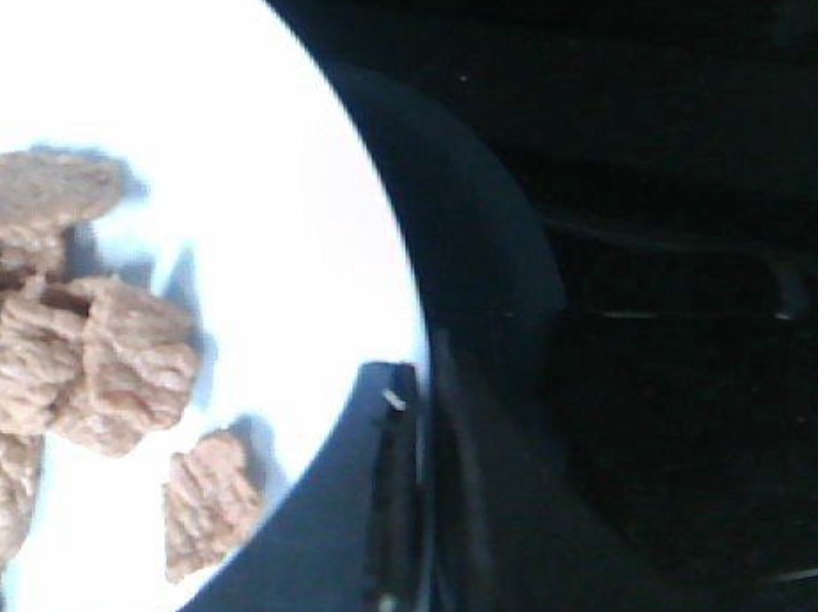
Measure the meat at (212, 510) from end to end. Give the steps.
True span ≈ 2.0 cm
Edge pixels: (210, 432), (215, 563)
Span in pixels = √((215 − 210)² + (563 − 432)²) = 131 px
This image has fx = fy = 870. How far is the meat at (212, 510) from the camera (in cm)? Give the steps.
Distance from the camera = focal length × true span ÷ span in pixels = 870 × 2.0 ÷ 131 = 13.3 cm
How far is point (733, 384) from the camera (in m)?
0.16
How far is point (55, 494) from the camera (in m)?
0.16
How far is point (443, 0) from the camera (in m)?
0.19
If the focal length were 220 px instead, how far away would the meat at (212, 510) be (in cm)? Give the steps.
Distance from the camera = focal length × true span ÷ span in pixels = 220 × 2.0 ÷ 131 = 3.4 cm
